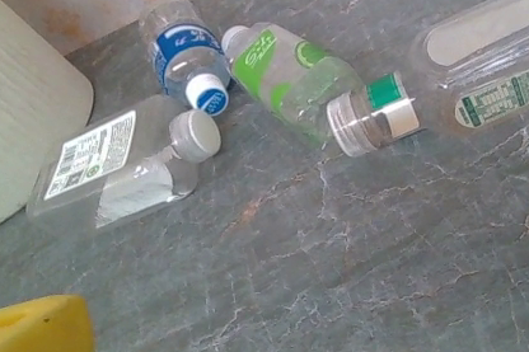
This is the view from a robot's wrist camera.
- If the label at (x=505, y=97) were pushed farther away from the gripper in the camera view, which side of the gripper would it end up on, right or left?
- Right
- Once the photo is flipped left to right, which side of the frame holds the white-capped bottle at (x=519, y=52), left or right?
- Left
- Which half of the photo, left or right, would you crop off to get rid of the white-capped bottle at (x=519, y=52)?
- Right
